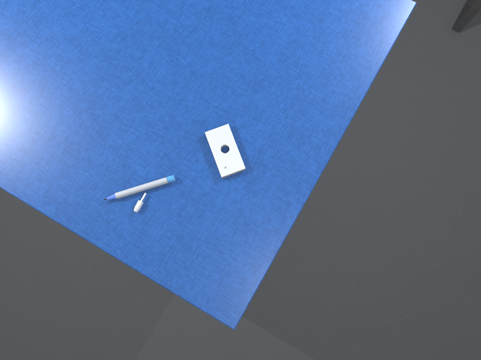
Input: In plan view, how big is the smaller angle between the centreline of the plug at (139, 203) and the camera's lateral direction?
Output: 62°
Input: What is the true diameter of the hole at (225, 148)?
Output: 1.7 cm
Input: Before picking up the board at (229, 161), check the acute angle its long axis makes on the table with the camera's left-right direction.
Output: 70°
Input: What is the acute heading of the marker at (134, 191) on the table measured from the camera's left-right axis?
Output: 17°
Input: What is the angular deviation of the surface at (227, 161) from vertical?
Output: 90°
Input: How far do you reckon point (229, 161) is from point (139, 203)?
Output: 18.5 cm
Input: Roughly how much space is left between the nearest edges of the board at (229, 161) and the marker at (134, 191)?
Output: 8.4 cm
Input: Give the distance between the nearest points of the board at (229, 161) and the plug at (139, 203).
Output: 14.4 cm
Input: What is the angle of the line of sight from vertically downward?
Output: 10°
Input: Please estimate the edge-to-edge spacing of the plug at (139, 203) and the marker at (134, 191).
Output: 0.5 cm
